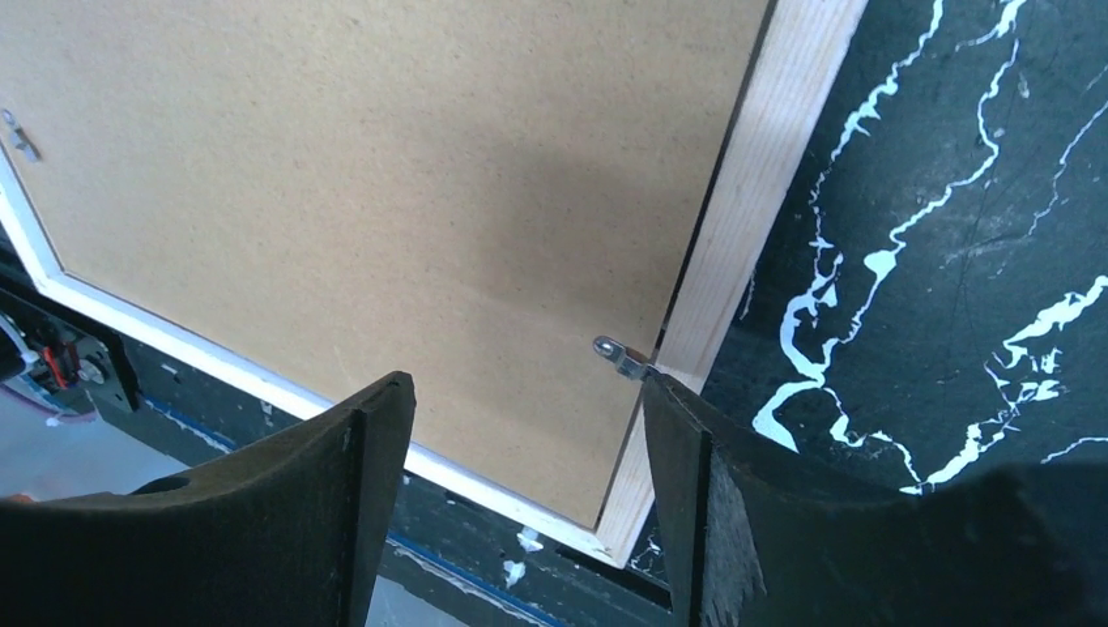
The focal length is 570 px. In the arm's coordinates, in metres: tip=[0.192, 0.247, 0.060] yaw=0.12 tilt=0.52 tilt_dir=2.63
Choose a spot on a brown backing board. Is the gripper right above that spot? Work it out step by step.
Brown backing board: pixel (382, 188)
Going straight down, the gripper lands at: (575, 319)
Offset right in the image ≈ -0.067 m
Offset up in the image ≈ 0.033 m
Image right, in the arm's axes = (cos(yaw), sin(yaw)) = (cos(0.12), sin(0.12)) = (0.993, 0.120)
Image up, in the arm's axes = (-sin(yaw), cos(yaw)) = (-0.120, 0.993)
Move = offset right * image right + offset up * image up = -0.067 * (0.993, 0.120) + 0.033 * (-0.120, 0.993) = (-0.070, 0.025) m
Target = tip + move = (0.192, 0.247) + (-0.070, 0.025) = (0.122, 0.272) m
Distance to move = sqrt((-0.070)^2 + 0.025^2) = 0.074 m
Lined up (within 0.02 m)? 0.074 >= 0.02, so no
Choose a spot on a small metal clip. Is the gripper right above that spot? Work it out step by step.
Small metal clip: pixel (633, 362)
Going straight down, the gripper lands at: (575, 319)
Offset right in the image ≈ 0.019 m
Offset up in the image ≈ -0.010 m
Image right, in the arm's axes = (cos(yaw), sin(yaw)) = (cos(0.12), sin(0.12)) = (0.993, 0.120)
Image up, in the arm's axes = (-sin(yaw), cos(yaw)) = (-0.120, 0.993)
Move = offset right * image right + offset up * image up = 0.019 * (0.993, 0.120) + (-0.010) * (-0.120, 0.993) = (0.020, -0.008) m
Target = tip + move = (0.192, 0.247) + (0.020, -0.008) = (0.212, 0.239) m
Distance to move = sqrt(0.020^2 + (-0.008)^2) = 0.022 m
Lined up (within 0.02 m)? 0.022 >= 0.02, so no
